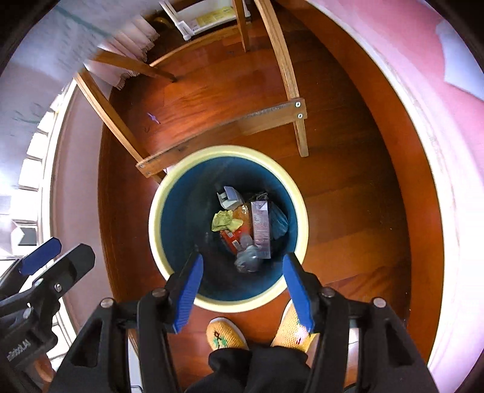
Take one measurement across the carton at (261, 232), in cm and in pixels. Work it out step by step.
Physical size ≈ 13.1 cm
Endpoints: (259, 200), (263, 259)
Size in pixels = √((263 − 259)² + (259 − 200)²) = 59 px
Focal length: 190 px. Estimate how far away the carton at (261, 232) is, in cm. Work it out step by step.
Depth = focal length × physical size / size in pixels = 190 × 13.1 / 59 = 42.2 cm
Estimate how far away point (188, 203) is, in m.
0.340
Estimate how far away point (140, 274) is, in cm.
56.4
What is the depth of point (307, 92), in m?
0.460
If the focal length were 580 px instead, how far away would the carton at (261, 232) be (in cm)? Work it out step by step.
Depth = focal length × physical size / size in pixels = 580 × 13.1 / 59 = 128.8 cm
